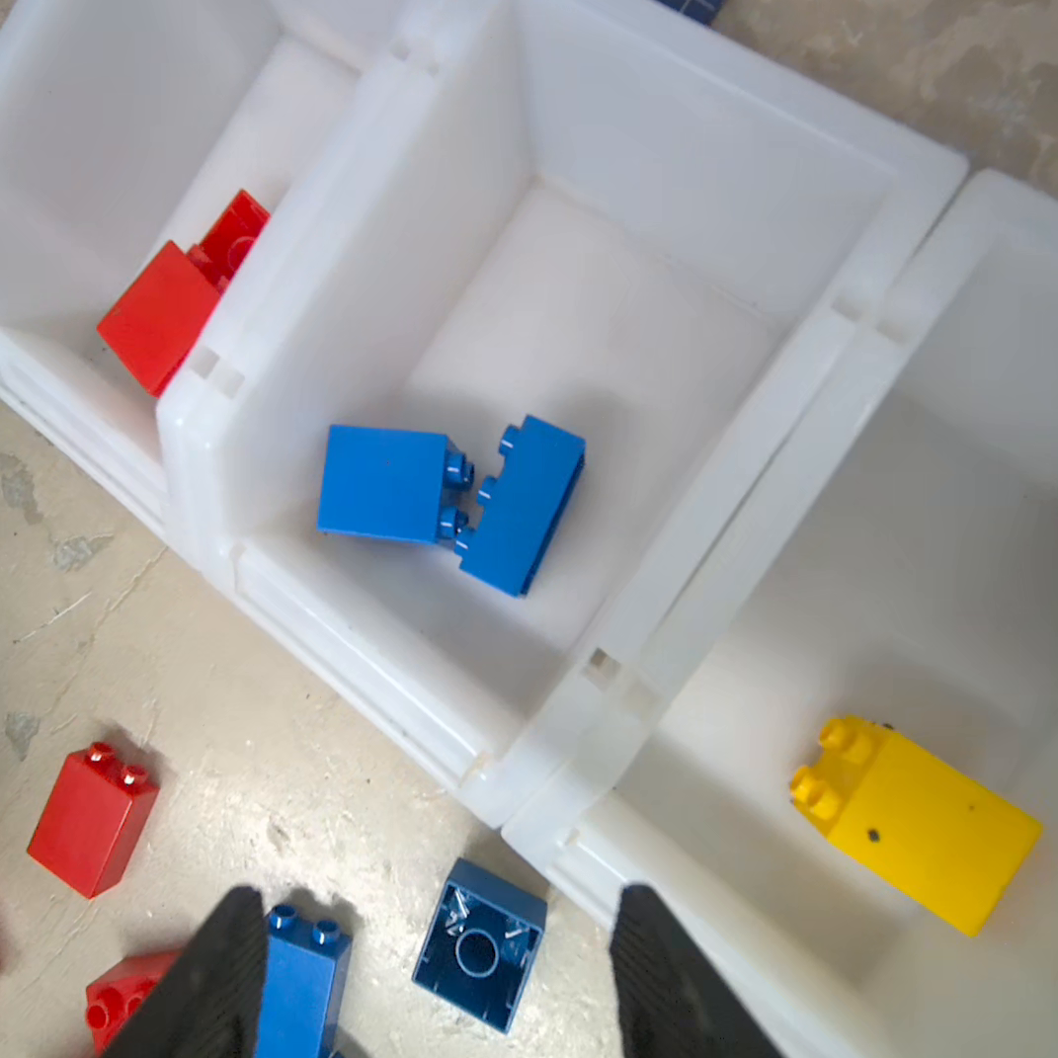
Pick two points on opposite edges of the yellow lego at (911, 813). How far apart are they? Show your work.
Actual span ≈ 3.1 cm
Edges: (874, 873), (944, 763)
Span in the image = √((944 − 874)² + (873 − 763)²) = 130 px
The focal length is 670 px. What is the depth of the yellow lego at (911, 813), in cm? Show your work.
Depth = focal length × actual span ÷ span in the image = 670 × 3.1 ÷ 130 = 16.0 cm
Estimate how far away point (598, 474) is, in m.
0.223
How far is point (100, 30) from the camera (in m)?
0.210
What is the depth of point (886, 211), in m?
0.138
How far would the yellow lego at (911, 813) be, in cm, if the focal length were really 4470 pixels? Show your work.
Depth = focal length × actual span ÷ span in the image = 4470 × 3.1 ÷ 130 = 106.6 cm
